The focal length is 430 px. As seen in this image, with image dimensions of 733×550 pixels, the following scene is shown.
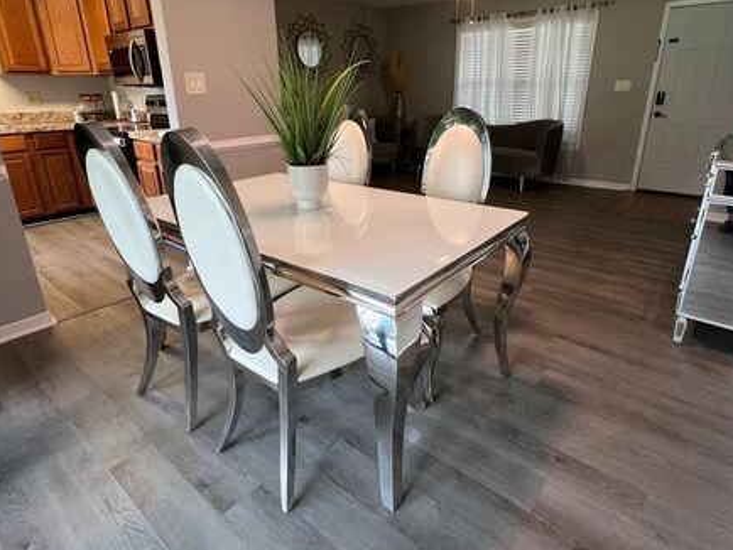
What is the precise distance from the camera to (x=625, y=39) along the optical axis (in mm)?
4491

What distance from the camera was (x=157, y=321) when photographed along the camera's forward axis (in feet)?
5.46

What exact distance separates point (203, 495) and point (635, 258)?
3.08m

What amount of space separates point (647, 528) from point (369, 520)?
31.0 inches

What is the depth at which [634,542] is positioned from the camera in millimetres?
1230

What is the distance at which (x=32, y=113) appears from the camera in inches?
165

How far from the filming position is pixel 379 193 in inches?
75.5

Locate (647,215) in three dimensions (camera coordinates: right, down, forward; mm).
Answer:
(2724, -602, 4060)

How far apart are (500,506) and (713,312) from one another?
1492 mm

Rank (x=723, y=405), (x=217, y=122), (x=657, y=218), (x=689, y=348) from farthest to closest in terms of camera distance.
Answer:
(x=657, y=218), (x=217, y=122), (x=689, y=348), (x=723, y=405)

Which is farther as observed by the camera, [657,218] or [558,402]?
[657,218]

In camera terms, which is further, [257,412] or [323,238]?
[257,412]

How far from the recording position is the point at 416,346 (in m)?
1.18

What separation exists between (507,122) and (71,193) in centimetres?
514

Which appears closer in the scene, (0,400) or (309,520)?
(309,520)

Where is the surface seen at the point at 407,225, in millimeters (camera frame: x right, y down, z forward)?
(145, -183, 1485)

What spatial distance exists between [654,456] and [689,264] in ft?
3.43

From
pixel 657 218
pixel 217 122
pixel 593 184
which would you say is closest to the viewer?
pixel 217 122

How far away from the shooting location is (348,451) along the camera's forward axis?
61.2 inches

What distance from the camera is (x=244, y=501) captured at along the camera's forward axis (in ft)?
4.54

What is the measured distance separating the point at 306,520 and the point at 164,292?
2.83 ft

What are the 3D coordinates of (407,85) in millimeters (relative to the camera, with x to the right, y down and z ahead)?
(648, -2999, 6433)

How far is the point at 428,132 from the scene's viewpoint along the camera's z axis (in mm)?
5943
